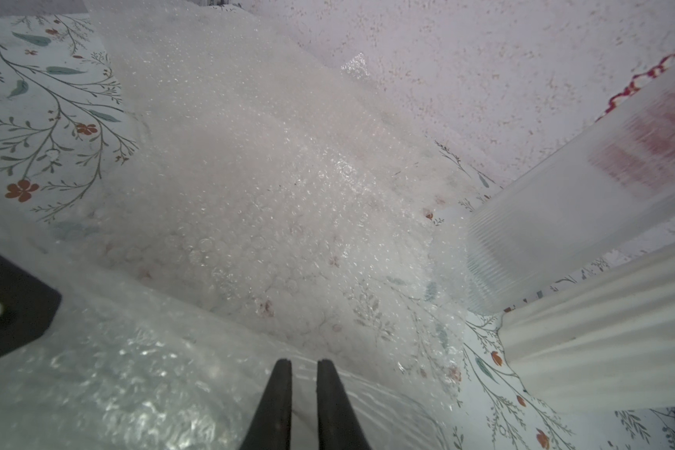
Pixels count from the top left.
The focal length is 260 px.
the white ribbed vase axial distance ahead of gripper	2.8 inches
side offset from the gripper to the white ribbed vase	right: 8.1 inches
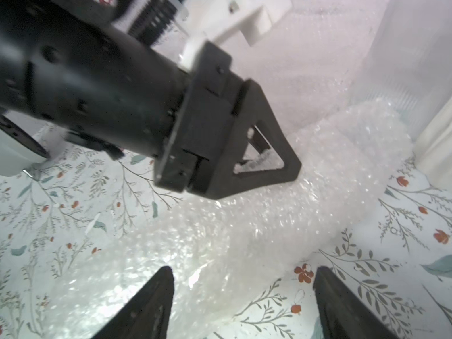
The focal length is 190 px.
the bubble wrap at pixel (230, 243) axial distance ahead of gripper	1.6 inches
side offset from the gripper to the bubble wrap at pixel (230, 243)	left: 0.4 inches
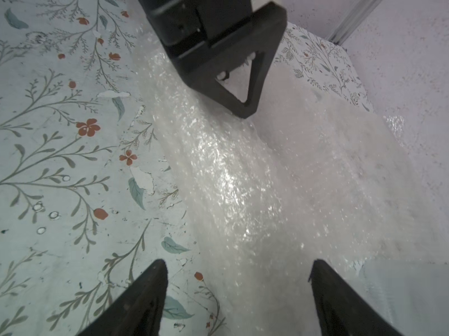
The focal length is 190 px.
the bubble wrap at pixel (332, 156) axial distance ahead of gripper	9.5 inches
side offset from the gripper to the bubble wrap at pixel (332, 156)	right: 6.4 inches
